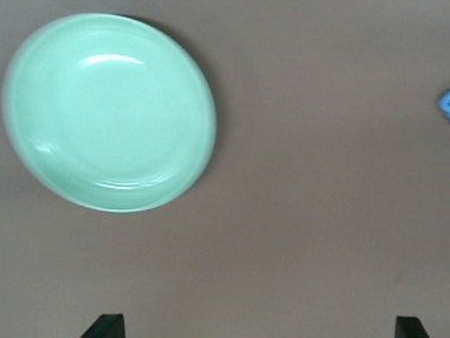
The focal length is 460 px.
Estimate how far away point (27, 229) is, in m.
0.52
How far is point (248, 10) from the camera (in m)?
0.45
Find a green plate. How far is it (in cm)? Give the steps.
Location: (110, 116)
Endpoints: (4, 113), (214, 113)
Size in the image = 214 - 4 = 210 px
Actual size ≈ 20.3 cm
Distance = focal length · actual size / size in the image = 460 · 20.3 / 210 = 44.5 cm
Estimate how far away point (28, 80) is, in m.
0.45
